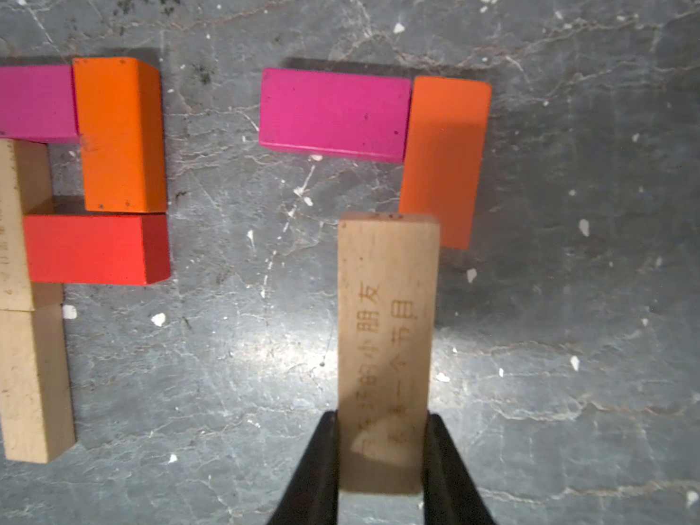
(1) In terms of depth, which comes first from the camera: the tan brick at pixel 386,306 or the loose magenta brick at pixel 336,114?
A. the loose magenta brick B. the tan brick
Solution: B. the tan brick
(2) What would the loose magenta brick at pixel 336,114 measure tip to tip?
A. 60 mm B. 163 mm C. 99 mm
Solution: A. 60 mm
